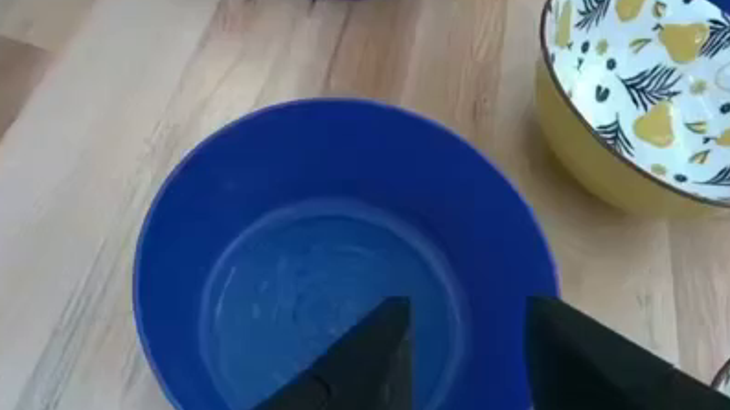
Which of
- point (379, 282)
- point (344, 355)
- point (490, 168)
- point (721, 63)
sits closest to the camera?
point (344, 355)

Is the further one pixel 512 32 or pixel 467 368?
pixel 512 32

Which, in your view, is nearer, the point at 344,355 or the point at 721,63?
the point at 344,355

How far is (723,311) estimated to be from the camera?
0.807 ft

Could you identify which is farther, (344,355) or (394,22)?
(394,22)

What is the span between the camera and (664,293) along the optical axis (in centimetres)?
24.5

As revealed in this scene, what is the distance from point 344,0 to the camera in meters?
0.29

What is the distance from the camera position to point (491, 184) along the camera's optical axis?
199mm

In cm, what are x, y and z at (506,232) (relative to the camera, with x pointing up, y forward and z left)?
(-0.9, 19.9, -4.8)

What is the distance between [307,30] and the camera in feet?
0.91

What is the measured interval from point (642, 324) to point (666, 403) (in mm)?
192

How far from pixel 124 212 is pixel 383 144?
0.307 ft

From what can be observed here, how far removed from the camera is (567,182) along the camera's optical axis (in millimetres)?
265

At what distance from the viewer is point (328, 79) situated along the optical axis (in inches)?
10.49

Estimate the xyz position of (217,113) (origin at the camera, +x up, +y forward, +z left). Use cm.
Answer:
(3.7, 24.5, 5.8)

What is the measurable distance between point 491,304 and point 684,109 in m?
0.15

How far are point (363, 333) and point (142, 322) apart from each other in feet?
0.31

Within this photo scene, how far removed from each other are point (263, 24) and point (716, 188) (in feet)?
0.70

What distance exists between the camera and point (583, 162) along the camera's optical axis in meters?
0.22

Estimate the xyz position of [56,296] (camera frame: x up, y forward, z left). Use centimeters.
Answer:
(-2.9, 19.7, 9.7)

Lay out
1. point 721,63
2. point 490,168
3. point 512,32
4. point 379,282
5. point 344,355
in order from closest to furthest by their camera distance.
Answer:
point 344,355 → point 490,168 → point 379,282 → point 721,63 → point 512,32

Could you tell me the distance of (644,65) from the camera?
0.28 m
